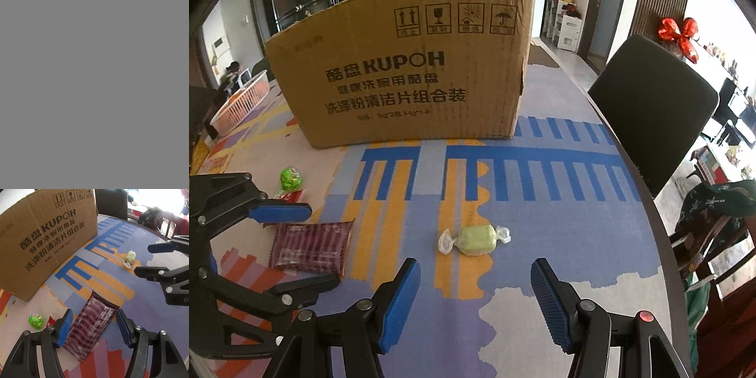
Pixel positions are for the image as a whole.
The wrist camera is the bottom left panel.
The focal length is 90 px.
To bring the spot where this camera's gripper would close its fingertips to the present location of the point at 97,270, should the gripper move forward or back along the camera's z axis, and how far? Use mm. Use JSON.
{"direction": "forward", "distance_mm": 29}

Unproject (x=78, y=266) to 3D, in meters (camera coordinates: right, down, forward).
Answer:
(-0.030, -0.033, 0.166)

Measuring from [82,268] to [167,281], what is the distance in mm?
136

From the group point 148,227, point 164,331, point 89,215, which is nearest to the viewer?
point 164,331

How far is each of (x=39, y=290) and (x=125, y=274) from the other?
164 mm

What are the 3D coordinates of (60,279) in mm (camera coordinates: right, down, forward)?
(-62, -7, 157)

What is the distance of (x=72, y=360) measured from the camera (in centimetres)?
9.2

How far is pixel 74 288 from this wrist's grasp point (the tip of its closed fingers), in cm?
4.9

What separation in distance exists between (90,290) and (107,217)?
11.52 inches

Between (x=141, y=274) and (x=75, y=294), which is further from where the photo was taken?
(x=75, y=294)

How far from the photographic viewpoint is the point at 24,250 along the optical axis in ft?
0.29

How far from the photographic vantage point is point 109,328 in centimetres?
11.2

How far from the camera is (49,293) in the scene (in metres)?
0.15

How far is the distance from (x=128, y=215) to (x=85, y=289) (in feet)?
6.70

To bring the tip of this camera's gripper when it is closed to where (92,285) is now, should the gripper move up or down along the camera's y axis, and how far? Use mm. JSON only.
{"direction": "up", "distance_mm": 38}

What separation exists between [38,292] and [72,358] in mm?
133

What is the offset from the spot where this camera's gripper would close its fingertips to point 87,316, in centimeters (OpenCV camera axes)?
(-0.9, 0.4, -1.4)

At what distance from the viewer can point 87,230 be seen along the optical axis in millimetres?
169

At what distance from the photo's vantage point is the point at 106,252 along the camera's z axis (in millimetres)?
176

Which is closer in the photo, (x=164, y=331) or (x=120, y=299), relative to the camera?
(x=164, y=331)

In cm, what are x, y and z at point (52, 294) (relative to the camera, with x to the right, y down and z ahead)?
(-7.5, 1.9, 14.5)

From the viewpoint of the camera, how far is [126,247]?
179 mm

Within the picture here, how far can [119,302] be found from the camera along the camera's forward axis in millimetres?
128

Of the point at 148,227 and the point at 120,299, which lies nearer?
the point at 120,299

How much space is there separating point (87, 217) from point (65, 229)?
5.5 cm

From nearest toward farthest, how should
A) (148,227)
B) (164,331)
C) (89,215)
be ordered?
(164,331)
(89,215)
(148,227)

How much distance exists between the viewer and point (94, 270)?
158mm
